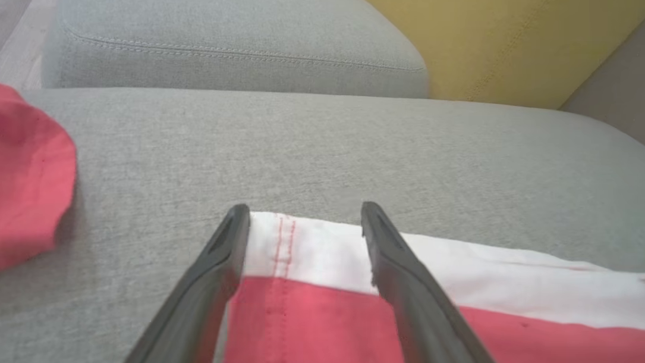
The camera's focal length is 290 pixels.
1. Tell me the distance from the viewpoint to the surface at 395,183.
The range from the camera to the surface at 395,183 is 17.5 centimeters.
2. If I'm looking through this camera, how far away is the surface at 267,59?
Looking through the camera, the surface at 267,59 is about 35.5 centimeters away.
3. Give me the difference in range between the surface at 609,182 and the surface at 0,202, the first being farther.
Relative to the surface at 0,202, the surface at 609,182 is further back by 18.3 centimeters.
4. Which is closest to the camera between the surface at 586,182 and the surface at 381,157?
Between the surface at 586,182 and the surface at 381,157, the lens is nearest to the surface at 381,157.
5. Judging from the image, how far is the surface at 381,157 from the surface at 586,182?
A string stretched from the surface at 381,157 to the surface at 586,182 would measure 19.7 centimeters.
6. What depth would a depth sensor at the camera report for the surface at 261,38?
The image puts the surface at 261,38 at a depth of 35.7 centimeters.
